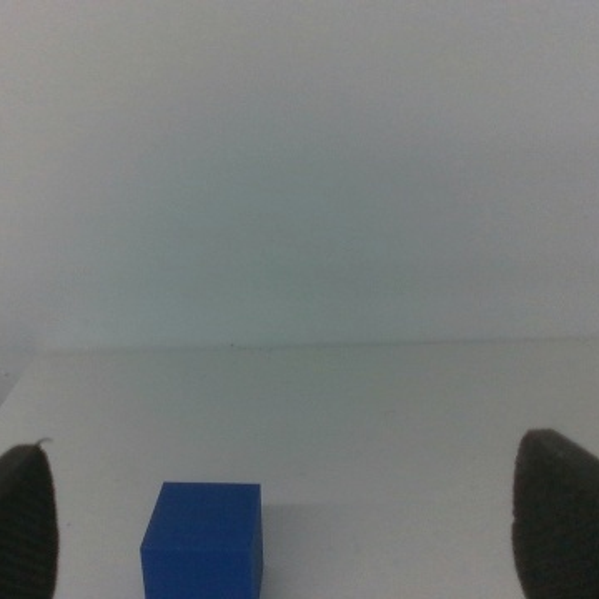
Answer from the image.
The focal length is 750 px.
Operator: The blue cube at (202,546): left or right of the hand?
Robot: left
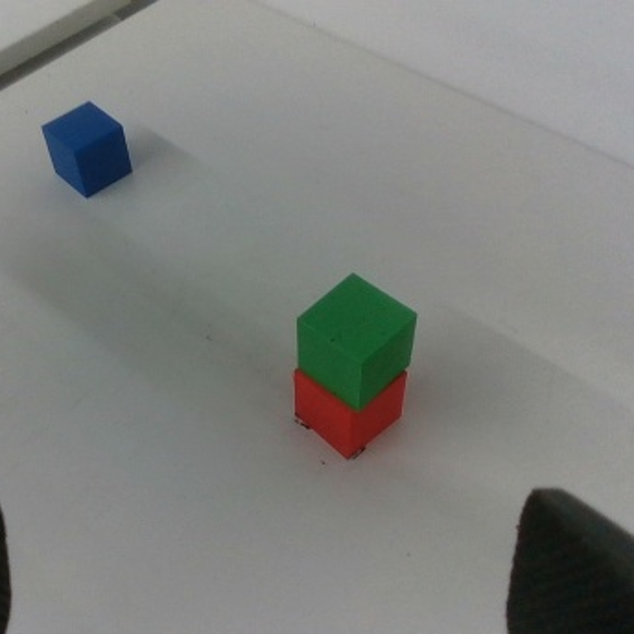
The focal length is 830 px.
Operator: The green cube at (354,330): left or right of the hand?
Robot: right
